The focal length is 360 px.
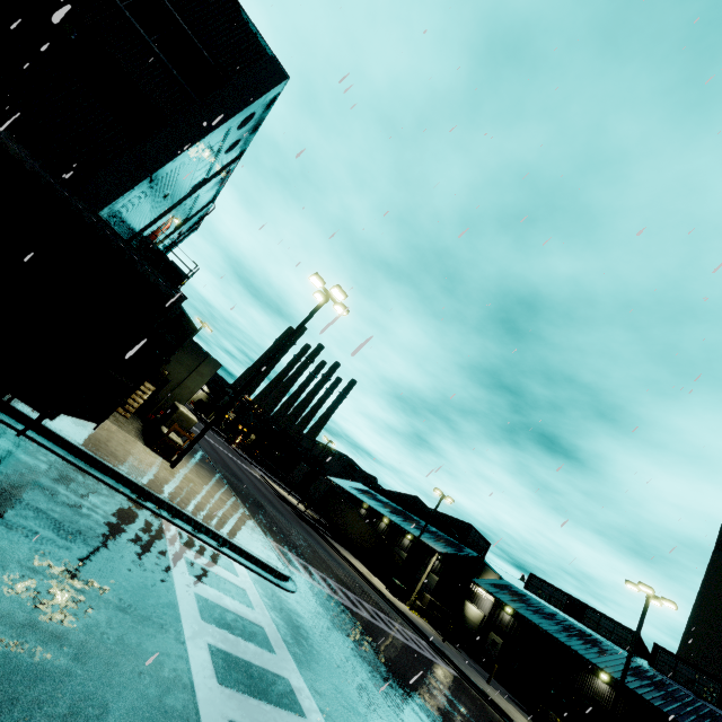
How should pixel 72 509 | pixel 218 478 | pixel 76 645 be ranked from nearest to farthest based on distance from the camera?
1. pixel 76 645
2. pixel 72 509
3. pixel 218 478

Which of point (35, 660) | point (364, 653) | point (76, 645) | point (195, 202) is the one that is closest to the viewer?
point (35, 660)

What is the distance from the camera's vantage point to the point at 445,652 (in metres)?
22.0

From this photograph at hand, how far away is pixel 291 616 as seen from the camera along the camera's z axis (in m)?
9.55

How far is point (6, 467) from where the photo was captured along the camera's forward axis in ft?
20.1

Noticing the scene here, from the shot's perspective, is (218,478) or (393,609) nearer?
(218,478)

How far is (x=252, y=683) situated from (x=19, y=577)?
12.1 ft

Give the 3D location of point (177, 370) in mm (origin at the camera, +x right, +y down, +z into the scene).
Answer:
(-10656, 557, 20984)

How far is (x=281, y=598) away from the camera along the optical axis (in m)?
10.3

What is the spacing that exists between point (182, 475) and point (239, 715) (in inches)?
414

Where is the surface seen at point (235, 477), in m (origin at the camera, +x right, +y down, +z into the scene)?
(-9.88, 9.17, 28.34)

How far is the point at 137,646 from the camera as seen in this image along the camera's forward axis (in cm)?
457

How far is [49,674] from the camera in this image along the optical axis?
3.44 m

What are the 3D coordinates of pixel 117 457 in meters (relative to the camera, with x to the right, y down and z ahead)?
(-6.78, 2.69, 10.07)

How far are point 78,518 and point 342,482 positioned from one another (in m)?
50.7

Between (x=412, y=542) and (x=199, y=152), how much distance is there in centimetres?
4504

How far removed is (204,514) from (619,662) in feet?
122

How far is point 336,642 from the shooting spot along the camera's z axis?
10.3 meters

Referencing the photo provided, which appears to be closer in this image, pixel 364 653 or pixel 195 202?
pixel 364 653

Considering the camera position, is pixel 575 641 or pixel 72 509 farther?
pixel 575 641

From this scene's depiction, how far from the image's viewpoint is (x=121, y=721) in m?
3.53

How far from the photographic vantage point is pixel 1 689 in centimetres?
303

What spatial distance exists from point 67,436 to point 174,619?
552 centimetres
